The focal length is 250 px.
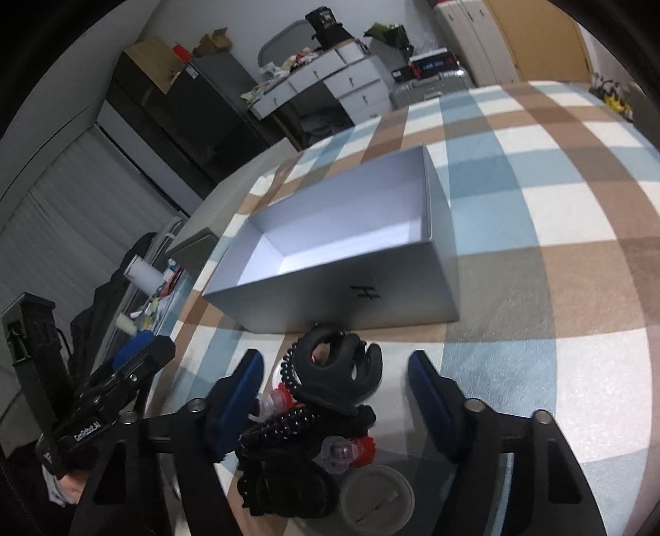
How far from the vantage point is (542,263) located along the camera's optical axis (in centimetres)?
11.5

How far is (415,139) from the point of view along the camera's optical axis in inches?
11.45

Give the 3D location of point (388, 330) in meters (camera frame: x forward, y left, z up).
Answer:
(0.154, -0.031, -0.027)

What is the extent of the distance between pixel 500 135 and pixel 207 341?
416 mm

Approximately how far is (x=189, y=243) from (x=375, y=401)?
1.969ft

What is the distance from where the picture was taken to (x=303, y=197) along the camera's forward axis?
0.666 feet

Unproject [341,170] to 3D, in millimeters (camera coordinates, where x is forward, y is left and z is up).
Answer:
(351, -6, 173)

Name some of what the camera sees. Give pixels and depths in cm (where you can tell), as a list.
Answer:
- black spiral tie (289,371)
- checked tablecloth (578,215)
- round grey disc (378,495): 9.4 cm

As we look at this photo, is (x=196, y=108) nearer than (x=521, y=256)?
No

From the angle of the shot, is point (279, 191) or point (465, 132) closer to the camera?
point (465, 132)

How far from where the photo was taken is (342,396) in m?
0.112

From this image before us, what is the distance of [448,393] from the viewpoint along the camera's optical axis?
0.261ft

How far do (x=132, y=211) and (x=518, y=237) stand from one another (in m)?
3.603

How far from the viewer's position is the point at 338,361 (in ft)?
0.398

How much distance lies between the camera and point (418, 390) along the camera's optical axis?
99 millimetres

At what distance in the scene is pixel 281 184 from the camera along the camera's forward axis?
1.564 feet

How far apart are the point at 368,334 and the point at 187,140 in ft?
8.617

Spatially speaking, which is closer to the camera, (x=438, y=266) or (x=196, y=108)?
(x=438, y=266)
